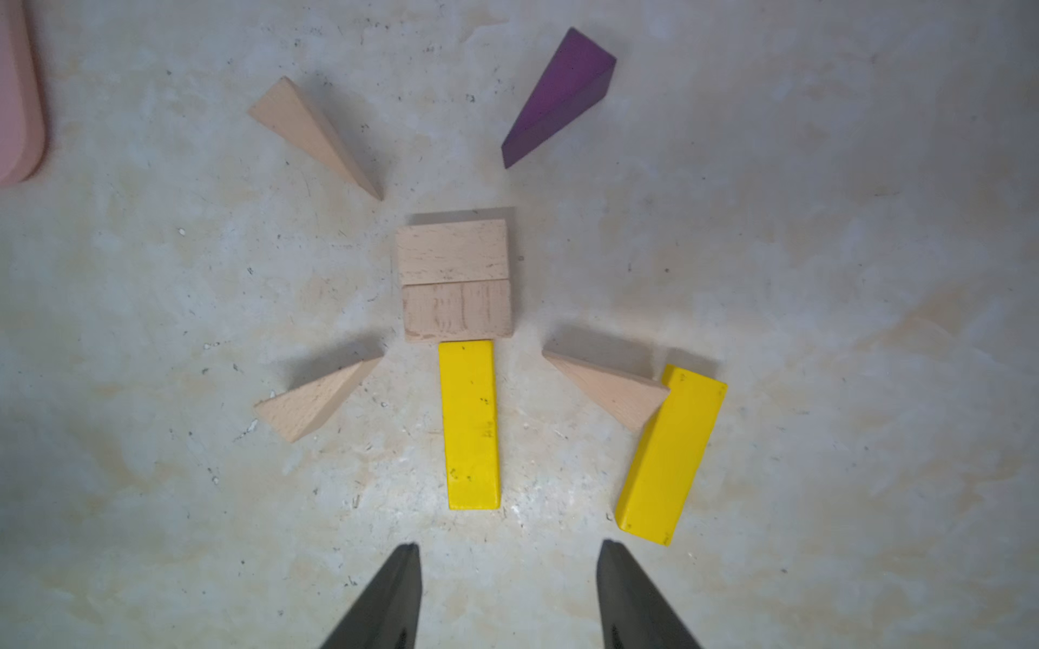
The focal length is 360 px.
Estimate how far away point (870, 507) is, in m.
0.206
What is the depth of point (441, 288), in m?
0.195
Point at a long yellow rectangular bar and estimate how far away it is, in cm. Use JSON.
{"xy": [472, 424], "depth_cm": 20.1}
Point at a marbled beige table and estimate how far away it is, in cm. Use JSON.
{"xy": [169, 534], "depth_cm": 23.5}
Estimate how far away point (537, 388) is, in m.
0.211
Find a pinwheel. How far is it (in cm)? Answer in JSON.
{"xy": [456, 314], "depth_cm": 19.6}
